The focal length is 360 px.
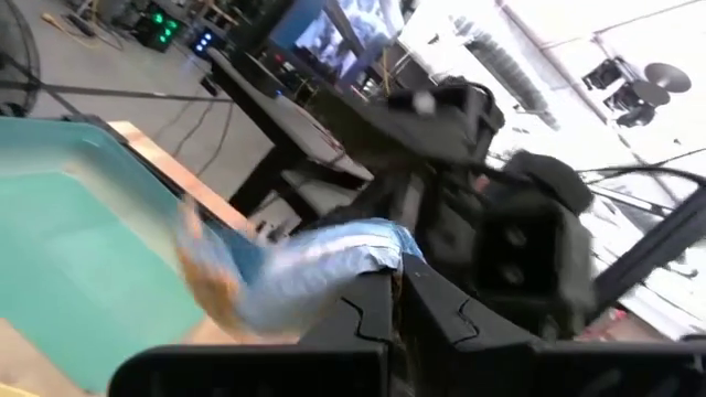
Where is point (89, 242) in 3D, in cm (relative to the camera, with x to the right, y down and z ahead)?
(-27.2, 4.1, 36.2)

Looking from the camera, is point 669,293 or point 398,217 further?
point 669,293

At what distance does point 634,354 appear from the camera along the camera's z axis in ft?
0.11

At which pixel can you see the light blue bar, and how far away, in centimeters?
(370,256), 9.5 centimeters

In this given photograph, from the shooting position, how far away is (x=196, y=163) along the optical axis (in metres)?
2.68

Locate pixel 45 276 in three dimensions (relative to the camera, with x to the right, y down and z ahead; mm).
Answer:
(-267, 64, 305)

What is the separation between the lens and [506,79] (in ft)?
14.15

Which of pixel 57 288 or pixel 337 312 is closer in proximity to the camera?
pixel 337 312

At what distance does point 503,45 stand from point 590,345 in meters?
4.90

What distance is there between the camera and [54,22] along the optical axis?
2.75 meters

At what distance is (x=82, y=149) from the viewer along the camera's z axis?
41.2cm

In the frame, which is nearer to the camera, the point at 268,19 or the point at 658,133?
the point at 268,19

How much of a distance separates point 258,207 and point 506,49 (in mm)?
4295

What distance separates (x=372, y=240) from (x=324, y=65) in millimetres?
1185

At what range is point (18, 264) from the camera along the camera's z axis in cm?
29.6

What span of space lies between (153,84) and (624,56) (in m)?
4.37

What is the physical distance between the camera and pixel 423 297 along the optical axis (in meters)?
0.07

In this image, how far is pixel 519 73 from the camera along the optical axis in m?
4.23
